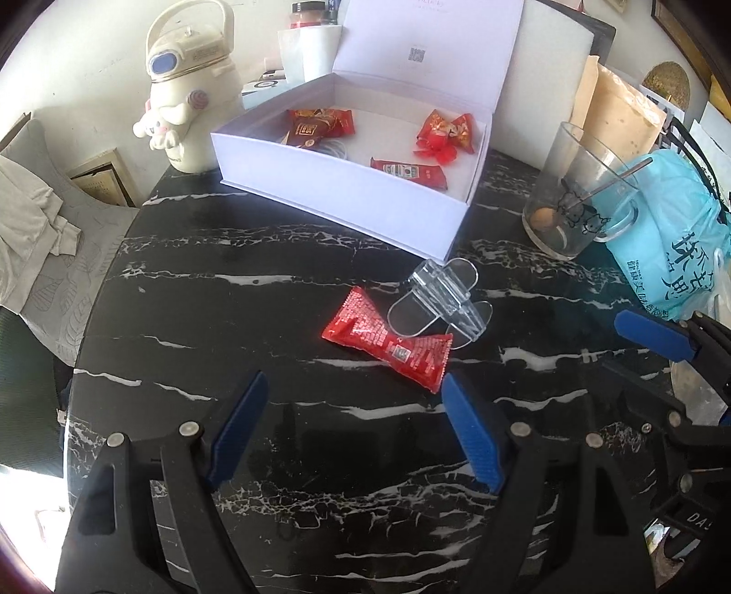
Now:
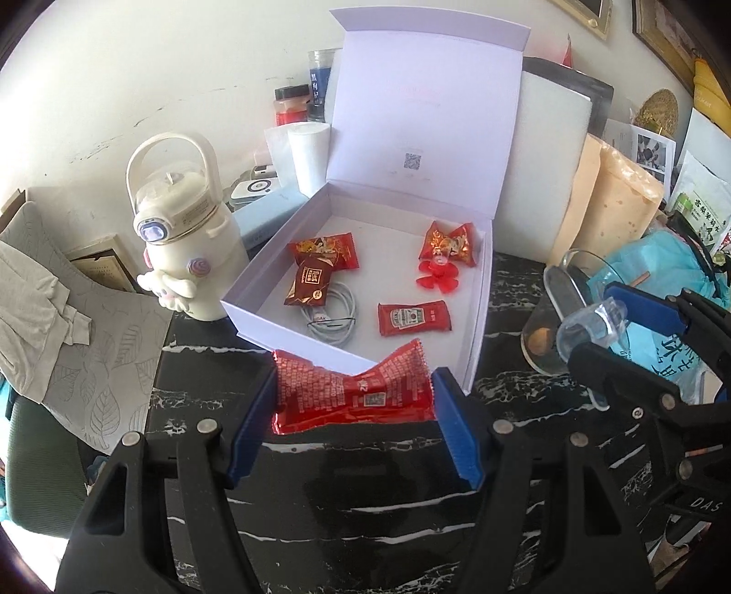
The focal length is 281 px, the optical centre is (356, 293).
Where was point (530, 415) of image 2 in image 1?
[536, 289]
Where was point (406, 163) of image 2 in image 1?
[411, 56]
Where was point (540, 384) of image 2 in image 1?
[545, 264]
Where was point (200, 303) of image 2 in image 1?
[190, 145]
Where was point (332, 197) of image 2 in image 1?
[336, 87]
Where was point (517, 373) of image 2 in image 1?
[520, 245]
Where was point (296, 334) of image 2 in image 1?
[281, 147]
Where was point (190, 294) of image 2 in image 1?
[183, 118]
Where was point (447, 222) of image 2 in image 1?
[448, 112]
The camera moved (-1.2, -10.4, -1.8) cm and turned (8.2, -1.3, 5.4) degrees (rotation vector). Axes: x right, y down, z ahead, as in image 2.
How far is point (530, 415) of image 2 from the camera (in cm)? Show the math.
Same point in image 1: (536, 289)
Lens distortion: too large to triangulate
Depth ≈ 21.0 cm
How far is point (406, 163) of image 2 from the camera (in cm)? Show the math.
Same point in image 1: (411, 56)
Lens distortion: too large to triangulate
Depth ≈ 30.7 cm
